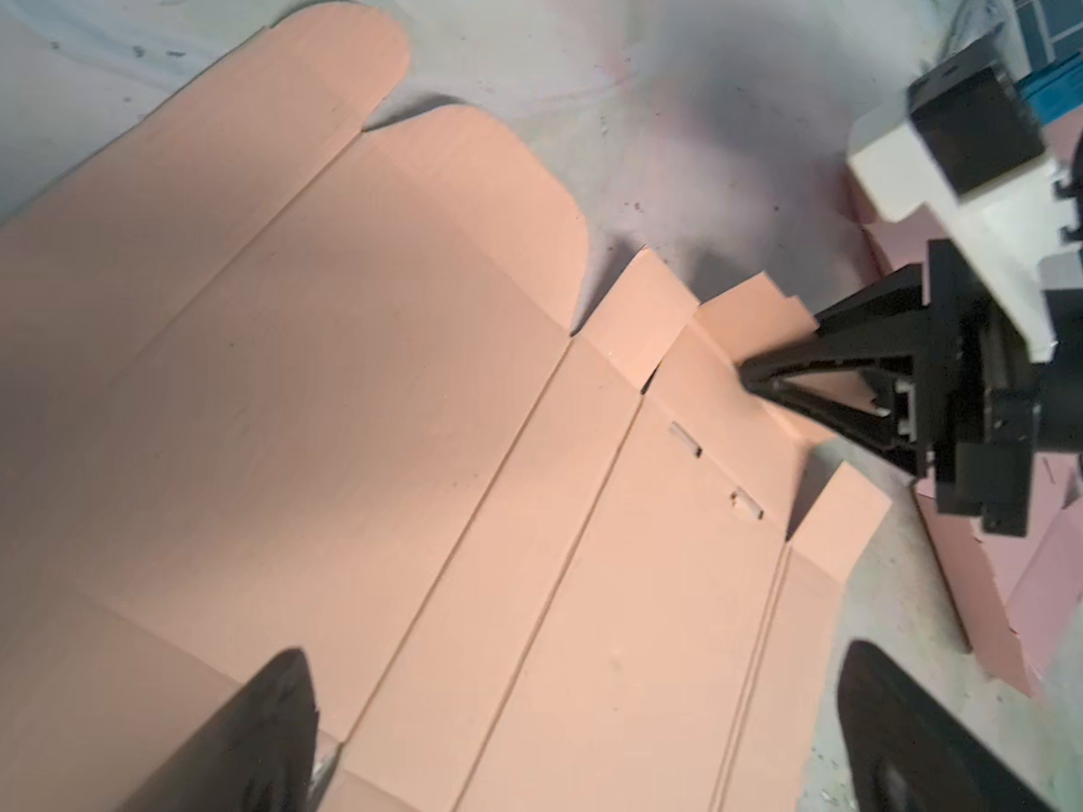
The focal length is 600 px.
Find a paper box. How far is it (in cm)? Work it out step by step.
Position in the image: (262, 416)
Opposite edges: (308, 9), (308, 656)
Size in the image = 656 - 9 = 647 px
Actual size ≈ 19.0 cm
Distance = focal length * actual size / size in the image = 600 * 19.0 / 647 = 17.6 cm
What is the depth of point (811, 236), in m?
0.349
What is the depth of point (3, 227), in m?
0.150
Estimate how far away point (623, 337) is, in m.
0.254
